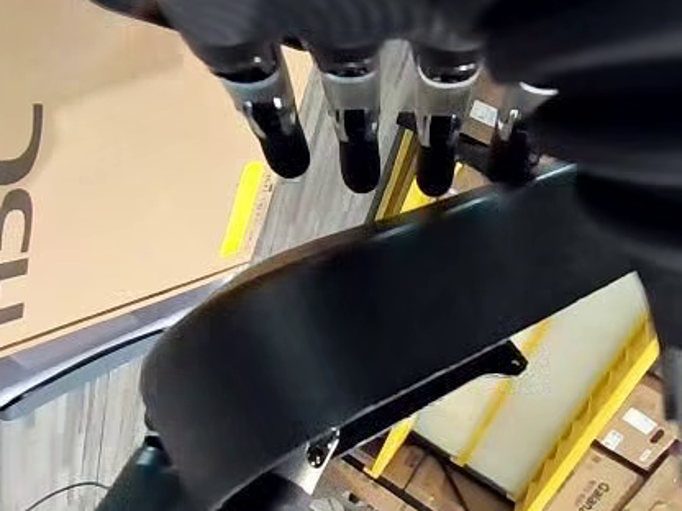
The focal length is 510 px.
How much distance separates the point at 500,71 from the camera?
11.6cm

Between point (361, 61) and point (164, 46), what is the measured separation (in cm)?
25.9

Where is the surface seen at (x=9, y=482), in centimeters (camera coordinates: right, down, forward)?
(-75.8, 52.7, 125.1)

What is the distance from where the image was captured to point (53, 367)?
20.99 inches

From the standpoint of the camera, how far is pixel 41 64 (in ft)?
1.084

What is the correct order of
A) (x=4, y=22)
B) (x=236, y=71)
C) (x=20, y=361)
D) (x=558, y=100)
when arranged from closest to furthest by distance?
(x=558, y=100), (x=236, y=71), (x=4, y=22), (x=20, y=361)

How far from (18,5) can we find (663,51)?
328 mm

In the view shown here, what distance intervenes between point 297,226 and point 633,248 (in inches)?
66.22

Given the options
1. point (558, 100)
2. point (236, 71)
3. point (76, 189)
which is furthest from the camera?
point (76, 189)

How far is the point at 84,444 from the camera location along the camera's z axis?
141.3 cm

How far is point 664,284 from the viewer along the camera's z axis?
11.4 cm

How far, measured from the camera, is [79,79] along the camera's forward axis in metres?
0.353

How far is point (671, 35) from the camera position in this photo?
8.2 cm

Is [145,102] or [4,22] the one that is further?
[145,102]

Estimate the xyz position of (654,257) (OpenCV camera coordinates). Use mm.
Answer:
(71, 0, 109)

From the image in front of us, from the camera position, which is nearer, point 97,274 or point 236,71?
point 236,71

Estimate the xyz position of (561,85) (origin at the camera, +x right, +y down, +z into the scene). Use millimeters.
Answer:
(47, -36, 107)

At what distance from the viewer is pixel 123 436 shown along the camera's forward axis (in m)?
1.544

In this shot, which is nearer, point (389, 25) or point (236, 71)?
point (389, 25)

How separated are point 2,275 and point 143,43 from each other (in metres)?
0.184

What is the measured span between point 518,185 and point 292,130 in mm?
91

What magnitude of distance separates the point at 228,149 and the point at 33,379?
285 millimetres

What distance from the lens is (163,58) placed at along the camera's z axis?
1.294 ft
